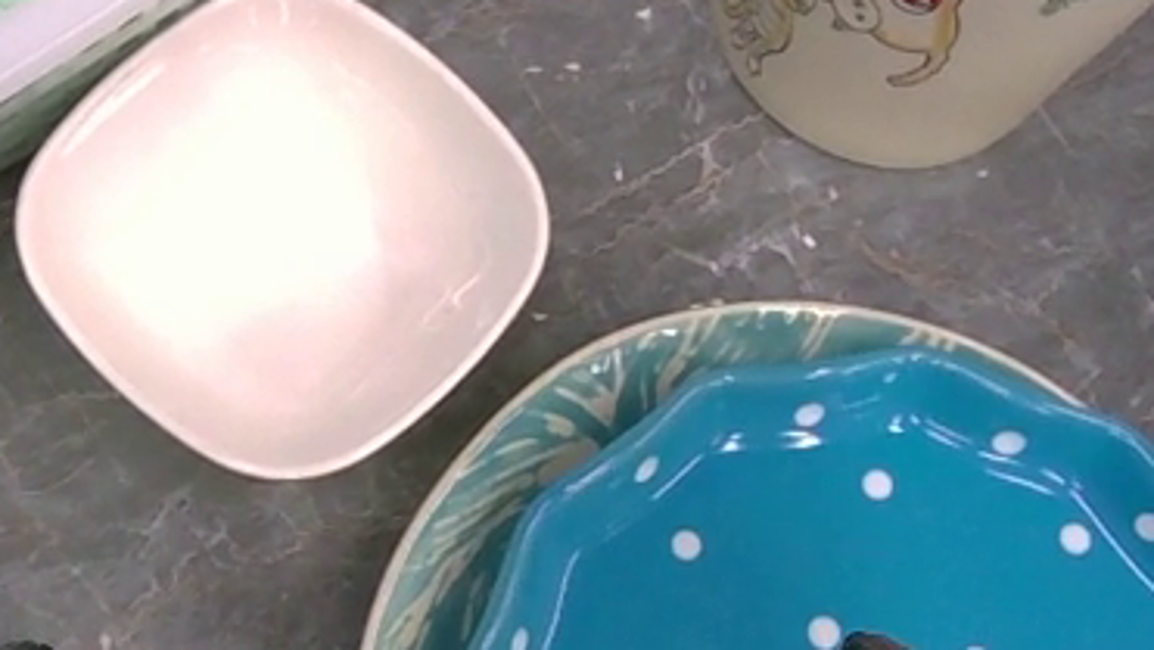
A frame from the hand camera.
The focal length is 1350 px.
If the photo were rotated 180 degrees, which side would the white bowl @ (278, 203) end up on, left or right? Right
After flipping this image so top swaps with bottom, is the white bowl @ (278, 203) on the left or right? Left
